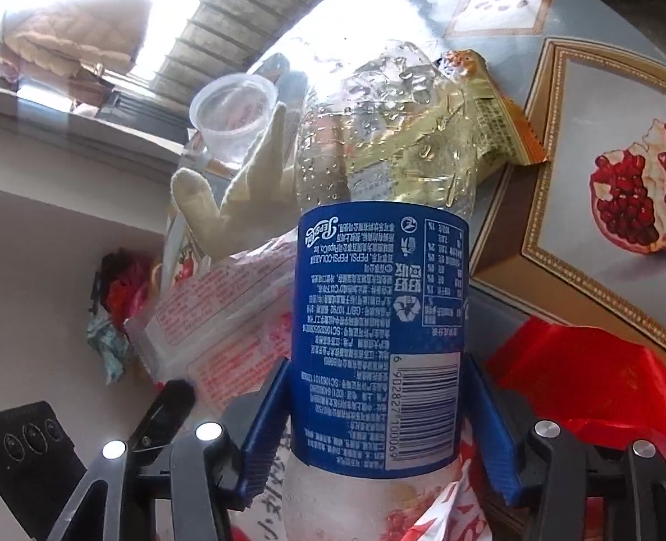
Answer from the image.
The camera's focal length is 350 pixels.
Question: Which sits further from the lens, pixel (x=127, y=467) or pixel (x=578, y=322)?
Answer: pixel (x=578, y=322)

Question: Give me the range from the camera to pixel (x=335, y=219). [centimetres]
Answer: 9.2

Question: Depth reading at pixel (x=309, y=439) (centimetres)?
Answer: 8.9

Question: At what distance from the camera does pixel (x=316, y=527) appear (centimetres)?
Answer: 8.4

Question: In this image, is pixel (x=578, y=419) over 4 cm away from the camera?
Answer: Yes

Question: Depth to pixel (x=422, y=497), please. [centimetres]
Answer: 8.1

